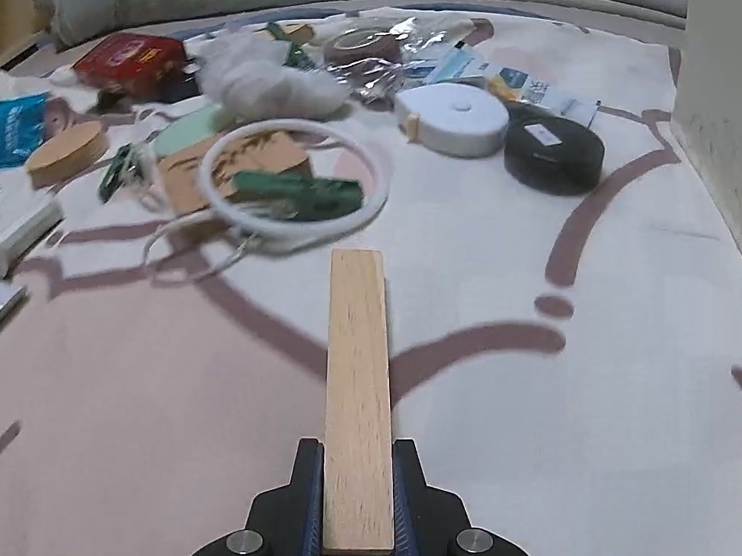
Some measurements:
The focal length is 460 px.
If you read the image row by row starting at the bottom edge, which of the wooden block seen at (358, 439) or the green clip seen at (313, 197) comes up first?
the wooden block
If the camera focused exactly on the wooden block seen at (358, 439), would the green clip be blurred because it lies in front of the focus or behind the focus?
behind the focus
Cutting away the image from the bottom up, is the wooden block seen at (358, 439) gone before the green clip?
yes
